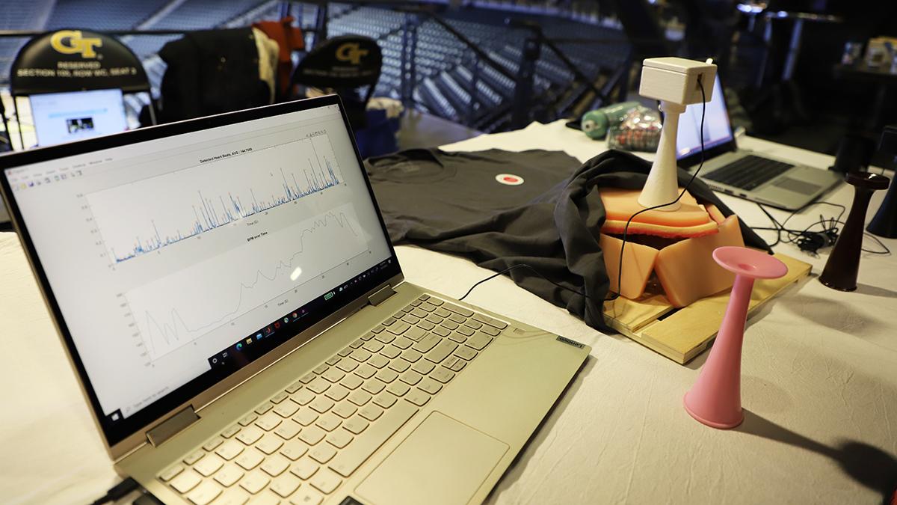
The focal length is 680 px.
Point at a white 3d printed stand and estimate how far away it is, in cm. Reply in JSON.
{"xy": [673, 104], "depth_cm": 85.0}
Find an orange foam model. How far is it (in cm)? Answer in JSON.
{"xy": [654, 218], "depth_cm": 83.1}
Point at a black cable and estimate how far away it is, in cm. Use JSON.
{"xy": [671, 203], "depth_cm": 85.2}
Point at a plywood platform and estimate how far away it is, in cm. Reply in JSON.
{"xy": [689, 318], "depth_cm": 77.2}
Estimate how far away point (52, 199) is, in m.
0.530
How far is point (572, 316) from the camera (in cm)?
79.7
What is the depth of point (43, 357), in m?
0.679
